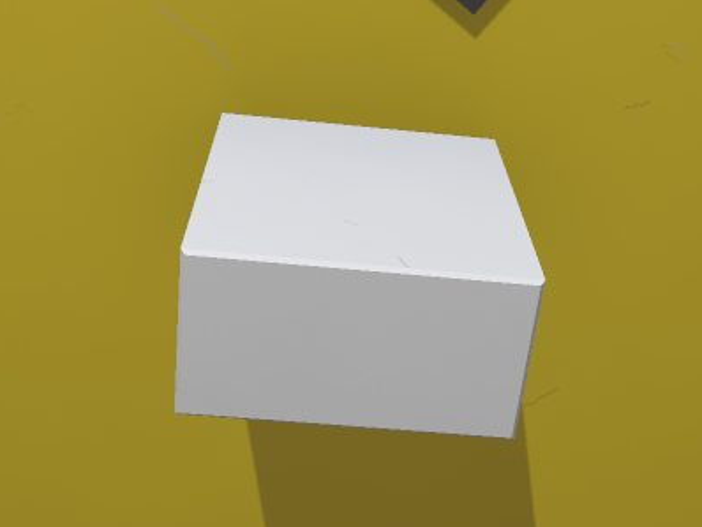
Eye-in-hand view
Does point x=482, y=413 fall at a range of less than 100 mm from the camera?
no
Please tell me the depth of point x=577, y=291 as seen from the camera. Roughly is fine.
roughly 28 cm
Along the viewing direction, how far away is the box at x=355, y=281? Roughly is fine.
roughly 19 cm
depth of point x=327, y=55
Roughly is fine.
roughly 25 cm
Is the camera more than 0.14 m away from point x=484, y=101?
yes
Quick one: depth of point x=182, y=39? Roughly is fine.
roughly 25 cm
